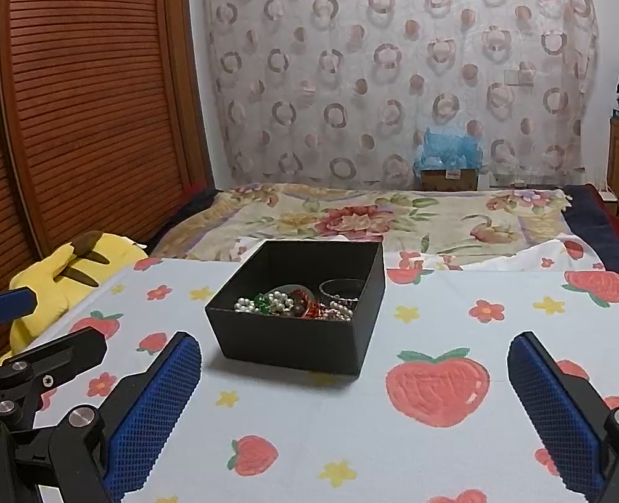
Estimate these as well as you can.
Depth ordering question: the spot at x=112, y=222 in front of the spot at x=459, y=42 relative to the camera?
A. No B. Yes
B
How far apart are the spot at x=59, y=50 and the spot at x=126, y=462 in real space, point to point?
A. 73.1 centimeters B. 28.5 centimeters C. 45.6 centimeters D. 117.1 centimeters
D
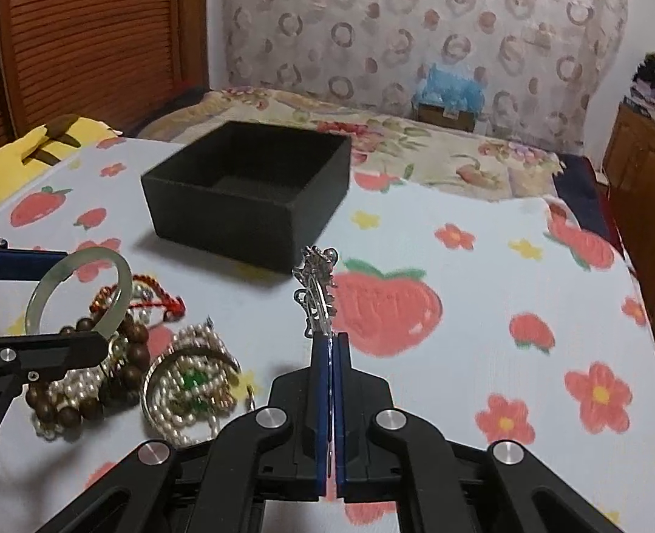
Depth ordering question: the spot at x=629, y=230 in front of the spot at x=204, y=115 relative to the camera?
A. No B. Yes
A
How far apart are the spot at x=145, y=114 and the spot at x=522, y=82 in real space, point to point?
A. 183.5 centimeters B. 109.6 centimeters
A
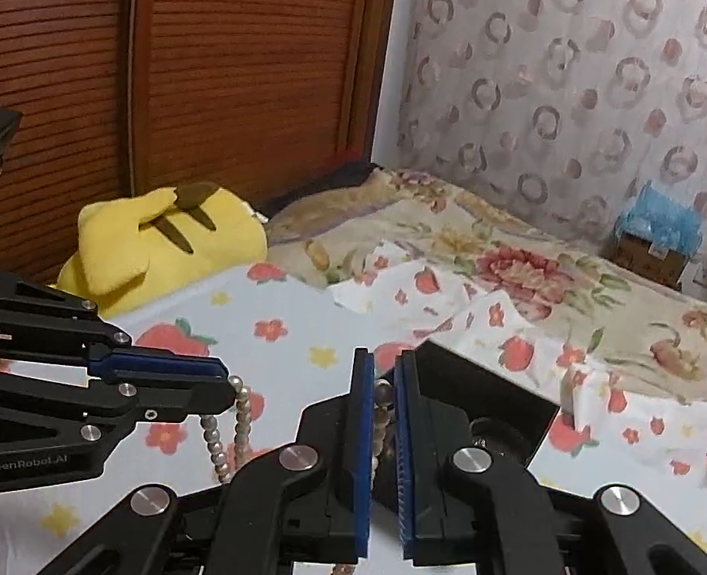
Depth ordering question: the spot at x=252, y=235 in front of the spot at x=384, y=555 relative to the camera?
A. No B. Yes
A
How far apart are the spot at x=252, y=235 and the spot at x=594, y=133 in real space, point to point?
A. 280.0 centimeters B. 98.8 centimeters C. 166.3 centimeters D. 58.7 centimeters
C
